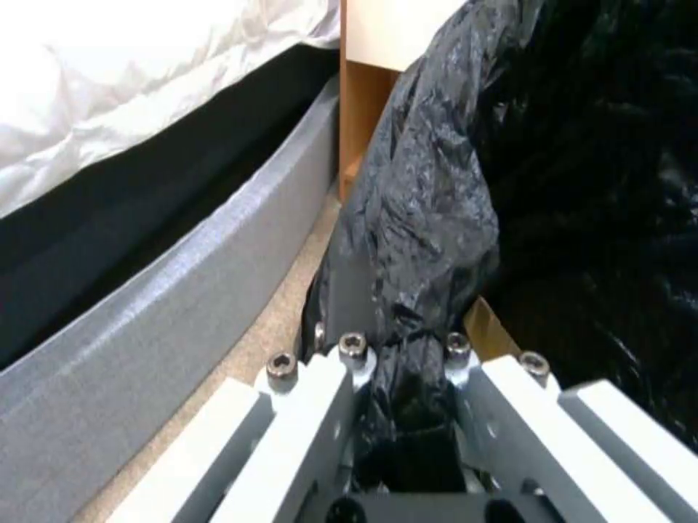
- For the point at (270, 220) and the point at (185, 313), which is farther from the camera?
- the point at (270, 220)
- the depth at the point at (422, 30)?
- ~65.3 cm
- What is the depth value of the point at (105, 125)?
- ~36.7 cm
